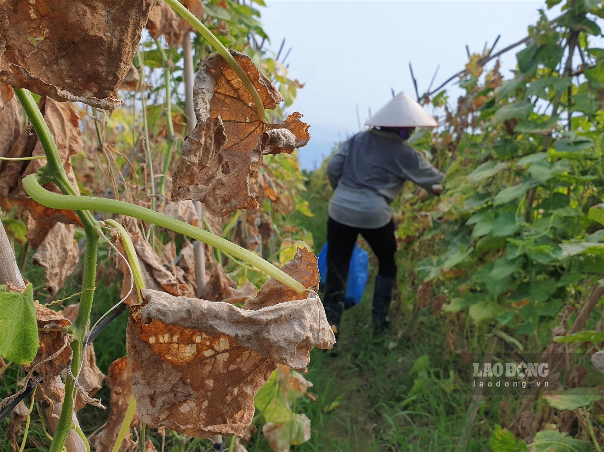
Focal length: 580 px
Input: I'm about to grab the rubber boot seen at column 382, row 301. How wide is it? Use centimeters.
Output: That'd be about 10.6 cm.
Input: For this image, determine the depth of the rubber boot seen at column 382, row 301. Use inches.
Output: The depth is 142.2 in.
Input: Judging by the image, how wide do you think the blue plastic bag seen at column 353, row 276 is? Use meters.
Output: roughly 0.327 m
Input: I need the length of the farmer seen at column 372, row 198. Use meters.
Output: Probably 1.424 m.
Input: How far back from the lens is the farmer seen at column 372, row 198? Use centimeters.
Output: Depth: 338.9 cm.
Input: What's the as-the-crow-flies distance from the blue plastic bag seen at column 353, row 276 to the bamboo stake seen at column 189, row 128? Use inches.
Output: I'd say 82.6 in.
